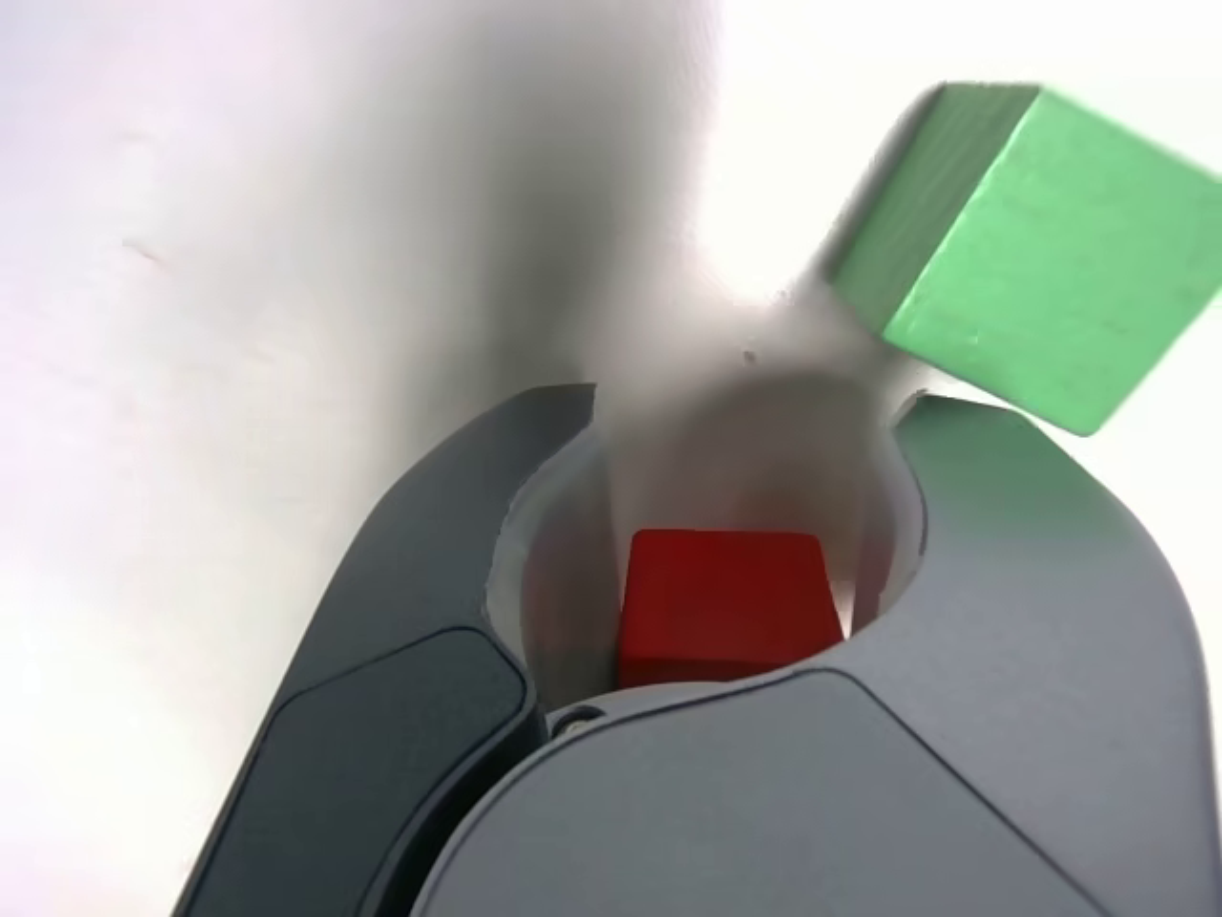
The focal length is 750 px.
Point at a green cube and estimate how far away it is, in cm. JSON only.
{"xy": [1033, 253], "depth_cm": 10.7}
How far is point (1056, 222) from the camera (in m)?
0.105
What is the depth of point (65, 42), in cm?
14.1
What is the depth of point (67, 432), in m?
0.181
